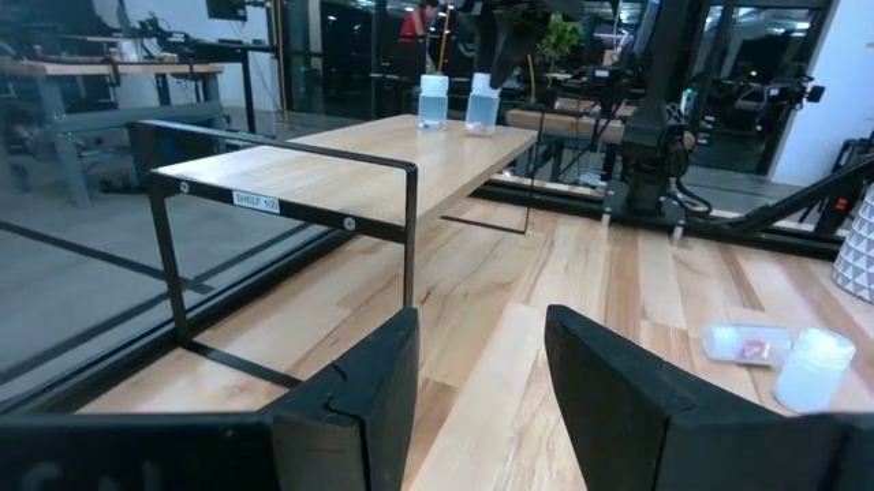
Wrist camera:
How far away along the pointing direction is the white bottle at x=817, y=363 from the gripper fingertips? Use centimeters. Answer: It's 17.9 centimeters.
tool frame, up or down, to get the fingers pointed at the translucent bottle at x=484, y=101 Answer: It's up.
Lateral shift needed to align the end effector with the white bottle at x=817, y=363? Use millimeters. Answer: Just about 267 millimeters to the right.
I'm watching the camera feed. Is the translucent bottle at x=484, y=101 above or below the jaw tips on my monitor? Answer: The translucent bottle at x=484, y=101 appears above the jaw tips in the image.
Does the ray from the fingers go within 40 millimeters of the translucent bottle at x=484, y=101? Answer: no
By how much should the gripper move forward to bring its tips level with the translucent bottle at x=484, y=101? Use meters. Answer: About 0.429 meters along the axis.
